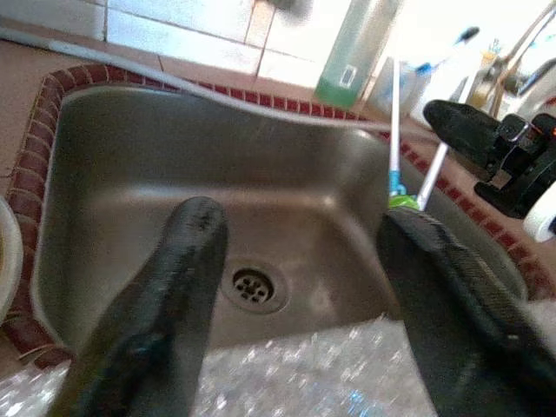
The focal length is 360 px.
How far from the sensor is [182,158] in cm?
42.8

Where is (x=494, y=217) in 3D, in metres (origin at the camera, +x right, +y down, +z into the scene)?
(0.247, 0.010, 0.403)

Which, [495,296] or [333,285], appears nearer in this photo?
[495,296]

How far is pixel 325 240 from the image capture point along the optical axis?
20.24 inches

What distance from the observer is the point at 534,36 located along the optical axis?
56.6 centimetres

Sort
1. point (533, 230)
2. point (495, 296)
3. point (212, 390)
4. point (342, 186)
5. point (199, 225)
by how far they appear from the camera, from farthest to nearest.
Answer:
point (342, 186) → point (533, 230) → point (212, 390) → point (199, 225) → point (495, 296)

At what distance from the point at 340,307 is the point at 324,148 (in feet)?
0.720

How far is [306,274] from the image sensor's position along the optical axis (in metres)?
0.455

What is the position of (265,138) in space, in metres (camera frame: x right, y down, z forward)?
(-0.021, -0.091, 0.454)

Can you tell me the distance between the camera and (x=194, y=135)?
0.413 metres

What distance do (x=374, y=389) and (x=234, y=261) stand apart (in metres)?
0.309

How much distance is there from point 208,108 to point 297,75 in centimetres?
18.4

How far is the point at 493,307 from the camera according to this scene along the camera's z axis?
0.061 m

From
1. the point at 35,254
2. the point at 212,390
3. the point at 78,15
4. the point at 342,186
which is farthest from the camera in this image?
the point at 342,186

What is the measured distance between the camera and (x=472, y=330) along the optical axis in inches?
2.43

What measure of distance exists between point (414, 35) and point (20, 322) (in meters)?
0.610

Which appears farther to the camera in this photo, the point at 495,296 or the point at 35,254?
the point at 35,254

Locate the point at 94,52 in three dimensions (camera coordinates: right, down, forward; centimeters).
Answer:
(-18.2, -15.2, 33.8)

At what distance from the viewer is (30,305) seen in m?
0.152

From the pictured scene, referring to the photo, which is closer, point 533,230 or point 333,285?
point 533,230

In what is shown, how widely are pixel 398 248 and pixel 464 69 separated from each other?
556mm

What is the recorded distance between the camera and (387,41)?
0.544 meters
